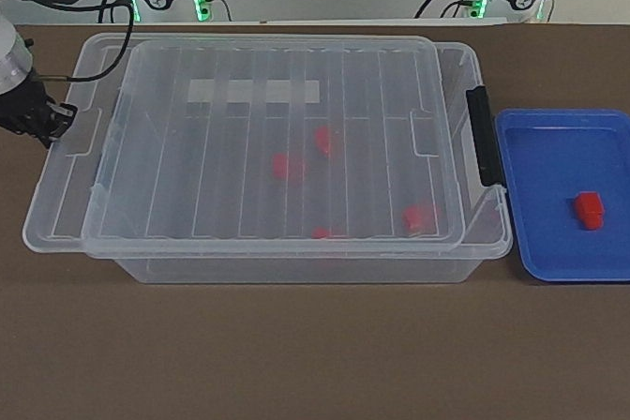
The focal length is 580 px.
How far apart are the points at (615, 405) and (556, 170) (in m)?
0.39
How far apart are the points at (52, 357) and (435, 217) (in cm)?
59.0
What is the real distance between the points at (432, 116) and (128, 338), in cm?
56.6
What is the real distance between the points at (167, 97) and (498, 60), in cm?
67.8
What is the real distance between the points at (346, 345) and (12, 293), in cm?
52.2
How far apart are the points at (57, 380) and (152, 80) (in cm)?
45.9
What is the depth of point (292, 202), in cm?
79.2
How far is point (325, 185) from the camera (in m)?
0.81
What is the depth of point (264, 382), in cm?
82.3
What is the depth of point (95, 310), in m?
0.88
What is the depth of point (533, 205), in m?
0.99
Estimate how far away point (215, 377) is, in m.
0.83
